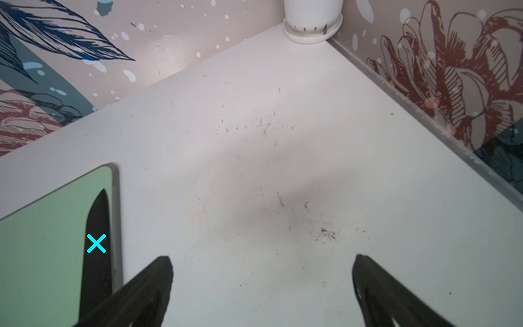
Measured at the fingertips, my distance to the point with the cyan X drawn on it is 12 inches.
